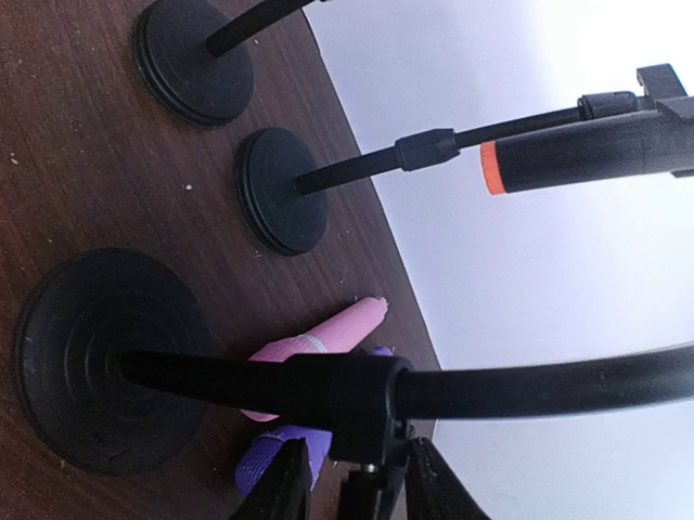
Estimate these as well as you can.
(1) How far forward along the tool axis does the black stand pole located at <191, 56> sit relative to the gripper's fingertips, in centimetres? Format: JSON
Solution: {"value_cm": 17.5}
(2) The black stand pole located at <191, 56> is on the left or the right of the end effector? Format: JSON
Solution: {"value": "left"}
